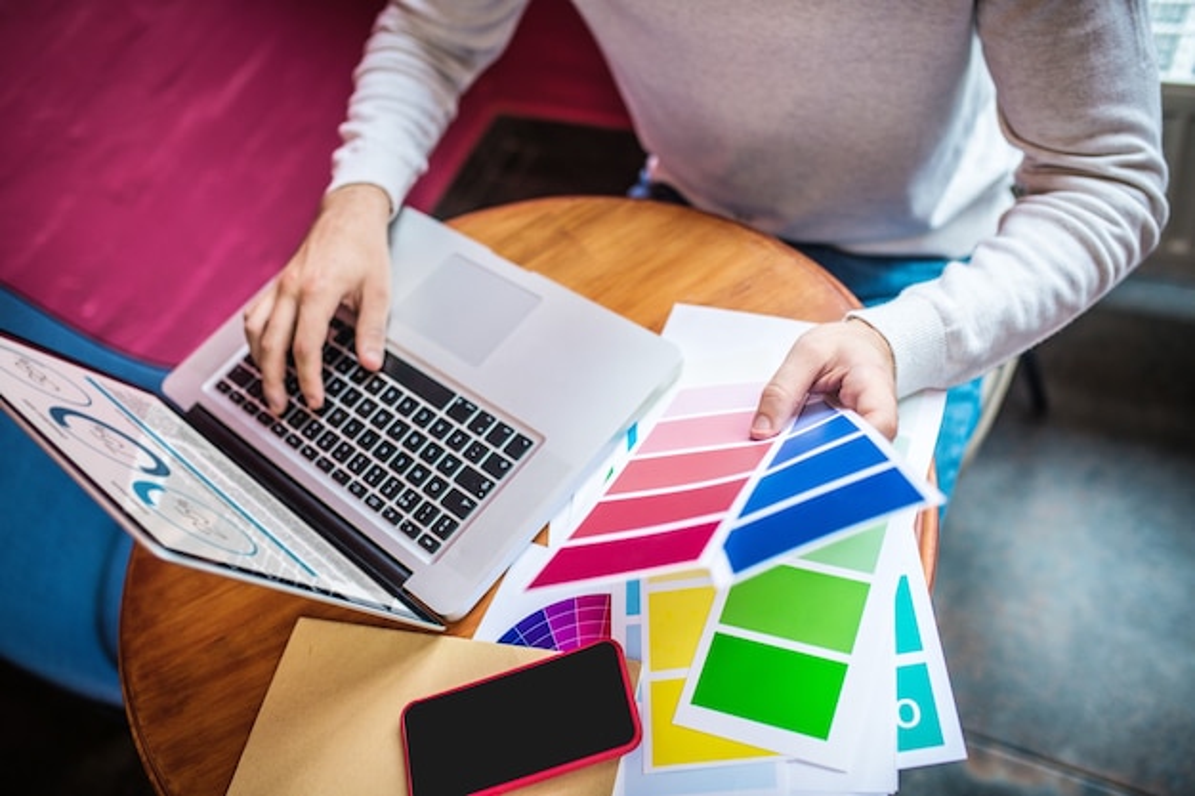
### Hey, how wide's the laptop trackpad (centimetres)? Round it. Answer in JSON.
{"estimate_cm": 10}

### Please tell me the depth of the laptop trackpad as seen from the camera. [centimetres] Round it. Answer in JSON.
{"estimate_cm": 111}

### Measure longest side of the green color swatch at (770,686). [centimetres] Round it. Answer in JSON.
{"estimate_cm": 10}

### checking depth order, the laptop keyboard or the green color swatch at (770,686) nearer the camera? Answer in JSON.
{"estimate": "green color swatch"}

### The laptop keyboard — how long is it (centimetres)? Round it. Answer in JSON.
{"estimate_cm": 26}

### how long is the magenta color swatch at (625,556) actually, not in the image
[centimetres] Round it. Answer in JSON.
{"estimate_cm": 14}

### What's your best estimate of how long the color swatch fan is (centimetres)? Round it. Answer in JSON.
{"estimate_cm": 28}

